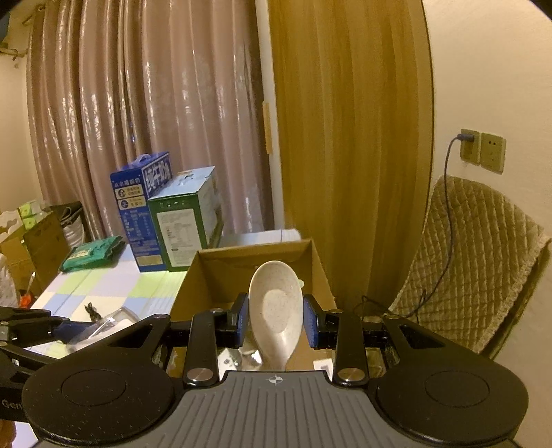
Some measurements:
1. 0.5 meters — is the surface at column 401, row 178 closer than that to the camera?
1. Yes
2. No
2
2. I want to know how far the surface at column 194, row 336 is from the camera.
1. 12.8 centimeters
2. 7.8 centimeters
2
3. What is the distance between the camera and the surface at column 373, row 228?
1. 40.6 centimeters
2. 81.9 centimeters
2
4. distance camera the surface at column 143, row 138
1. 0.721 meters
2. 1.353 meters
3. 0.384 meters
2
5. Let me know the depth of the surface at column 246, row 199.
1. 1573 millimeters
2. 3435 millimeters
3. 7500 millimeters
1
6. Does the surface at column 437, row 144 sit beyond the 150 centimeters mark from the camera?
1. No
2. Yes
1
